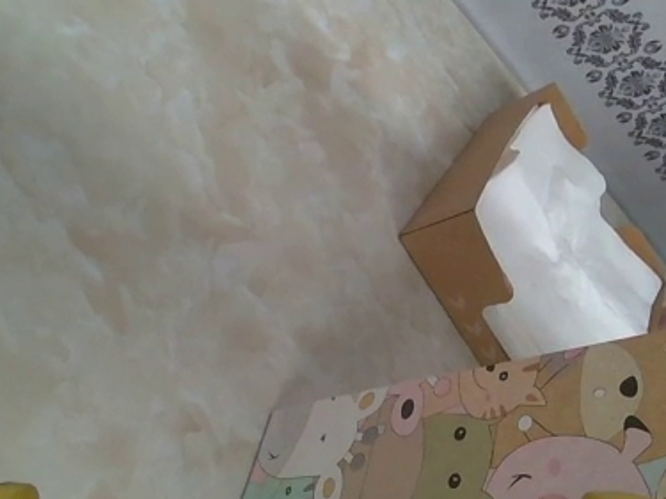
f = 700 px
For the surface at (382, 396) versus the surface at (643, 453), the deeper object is the surface at (382, 396).
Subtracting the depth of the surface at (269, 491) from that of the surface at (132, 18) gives 0.05 metres.
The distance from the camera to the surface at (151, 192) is 0.33 metres.
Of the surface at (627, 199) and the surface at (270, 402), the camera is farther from the surface at (627, 199).
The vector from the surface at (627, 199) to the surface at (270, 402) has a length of 0.58 metres.
